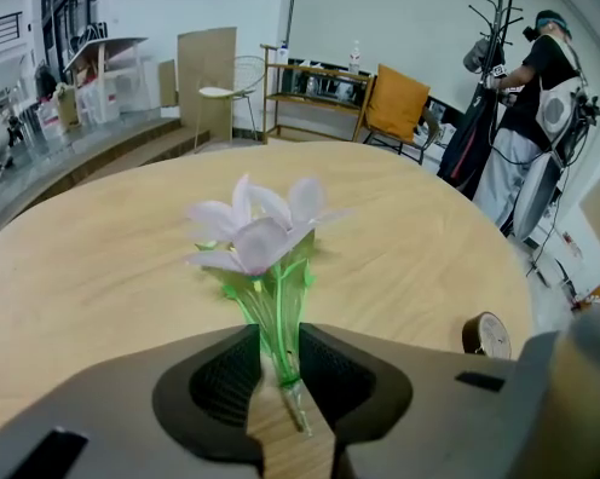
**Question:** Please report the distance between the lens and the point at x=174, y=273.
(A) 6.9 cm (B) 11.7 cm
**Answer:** B

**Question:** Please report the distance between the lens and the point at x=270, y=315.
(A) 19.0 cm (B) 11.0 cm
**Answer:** B

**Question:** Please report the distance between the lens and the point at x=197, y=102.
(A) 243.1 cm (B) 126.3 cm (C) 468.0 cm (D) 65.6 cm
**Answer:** B

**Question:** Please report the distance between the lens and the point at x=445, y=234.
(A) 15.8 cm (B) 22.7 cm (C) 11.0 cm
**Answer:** B

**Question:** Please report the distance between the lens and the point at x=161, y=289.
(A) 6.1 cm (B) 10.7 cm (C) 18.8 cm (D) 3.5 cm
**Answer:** B

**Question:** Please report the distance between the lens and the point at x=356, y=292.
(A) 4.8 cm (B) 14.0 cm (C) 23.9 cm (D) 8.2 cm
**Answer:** B

